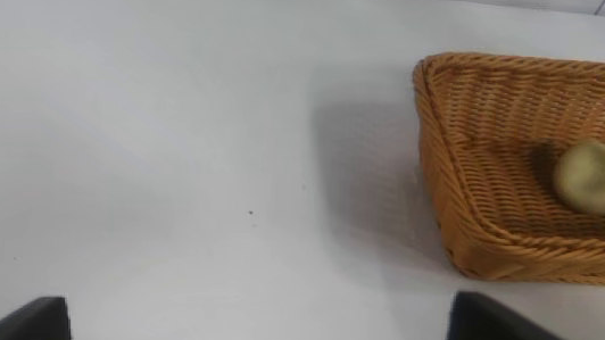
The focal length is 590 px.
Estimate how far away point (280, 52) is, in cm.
58.8
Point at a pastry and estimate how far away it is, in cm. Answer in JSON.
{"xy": [589, 176], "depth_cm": 45.9}
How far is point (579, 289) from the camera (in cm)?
44.5
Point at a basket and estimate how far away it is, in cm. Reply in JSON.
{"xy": [465, 127], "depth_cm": 51.3}
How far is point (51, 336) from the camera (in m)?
0.112
